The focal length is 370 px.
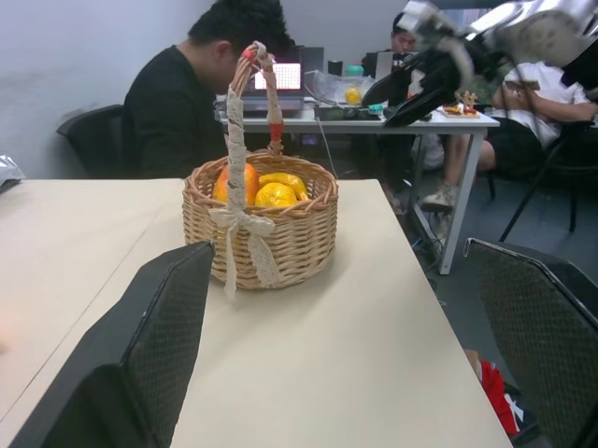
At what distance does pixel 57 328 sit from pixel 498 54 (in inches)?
20.96

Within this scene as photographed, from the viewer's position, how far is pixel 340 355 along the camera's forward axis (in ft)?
1.102

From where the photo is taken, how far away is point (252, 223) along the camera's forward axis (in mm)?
343

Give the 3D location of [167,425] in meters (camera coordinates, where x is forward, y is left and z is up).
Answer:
(0.066, 0.024, -0.037)

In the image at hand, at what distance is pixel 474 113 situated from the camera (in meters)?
1.224

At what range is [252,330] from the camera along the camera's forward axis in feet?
1.169

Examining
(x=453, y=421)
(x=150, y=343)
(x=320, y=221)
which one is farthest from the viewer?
(x=320, y=221)

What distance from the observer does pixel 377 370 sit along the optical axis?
32.4cm

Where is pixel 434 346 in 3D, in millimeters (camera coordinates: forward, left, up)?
(350, -130, -117)

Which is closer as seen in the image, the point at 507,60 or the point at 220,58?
the point at 507,60

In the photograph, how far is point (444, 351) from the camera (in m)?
0.345

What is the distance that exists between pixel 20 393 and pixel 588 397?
0.387m

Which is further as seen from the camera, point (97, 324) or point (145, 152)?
point (145, 152)

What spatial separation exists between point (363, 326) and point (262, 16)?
81.4cm

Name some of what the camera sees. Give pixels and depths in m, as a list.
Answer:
- basket (281, 234): 0.380 m

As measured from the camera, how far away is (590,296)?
0.219ft

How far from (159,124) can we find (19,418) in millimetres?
739

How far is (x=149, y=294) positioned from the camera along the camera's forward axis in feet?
0.225
